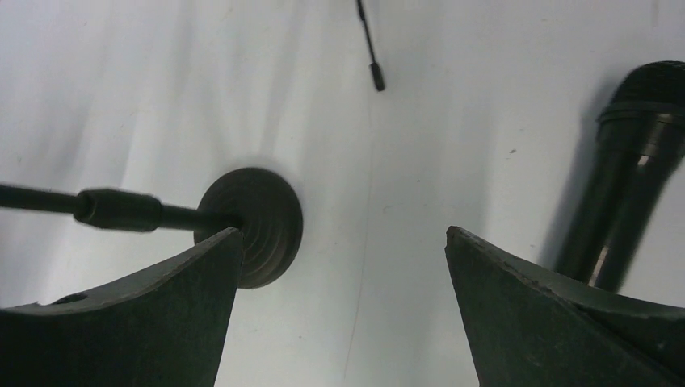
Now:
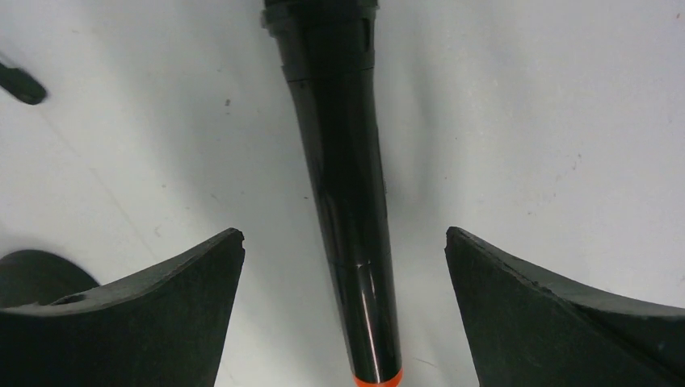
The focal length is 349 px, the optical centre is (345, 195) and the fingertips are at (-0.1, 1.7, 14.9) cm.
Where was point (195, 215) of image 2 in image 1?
[426, 213]
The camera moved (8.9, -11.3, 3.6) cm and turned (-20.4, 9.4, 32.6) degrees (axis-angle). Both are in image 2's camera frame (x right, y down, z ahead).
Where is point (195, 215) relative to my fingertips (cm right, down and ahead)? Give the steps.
Match in image 1: (426, 213)
Lens distortion: small
With the camera's turn undone = (426, 213) rotated by (20.4, -9.4, -32.6) degrees = (334, 60)
Parallax in y = 60 - 215 = -155 px
Pixels from centre = 60 - 195 = -135 px
Depth = (focal length · move down - pixels from centre · move ahead) / parallax = (349 · (-11.3) - (-135) · 3.6) / (-155) = (-3943.7 - (-486)) / (-155) = -3457.7 / (-155) = 22.3 cm
Right of the camera = (x - centre x) · depth / focal length = (195 - 345) · 22.3 / 349 = -9.6 cm
Down from the camera = (y - centre y) · depth / focal length = (215 - 195) · 22.3 / 349 = 1.3 cm
Offset = (right, down, depth) - fingertips = (-9.6, 1.3, 22.3) - (-0.1, 1.7, 14.9) = (-9.5, -0.4, 7.4) cm
Would the fingertips close on that exact spot? no
